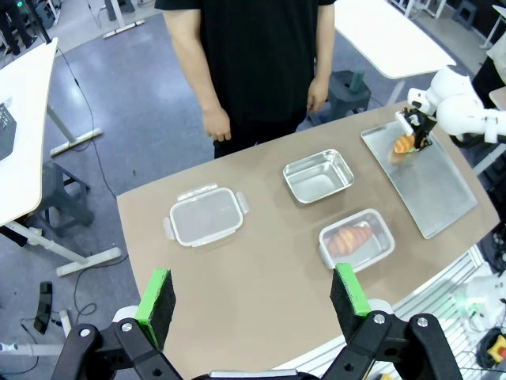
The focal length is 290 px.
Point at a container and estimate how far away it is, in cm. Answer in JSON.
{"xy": [319, 176], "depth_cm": 84.1}
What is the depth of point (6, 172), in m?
0.854
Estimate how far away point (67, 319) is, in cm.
138.8
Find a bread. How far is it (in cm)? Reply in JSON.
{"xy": [349, 239], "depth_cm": 70.6}
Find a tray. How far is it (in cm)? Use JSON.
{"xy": [431, 186], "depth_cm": 82.8}
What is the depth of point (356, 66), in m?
2.310
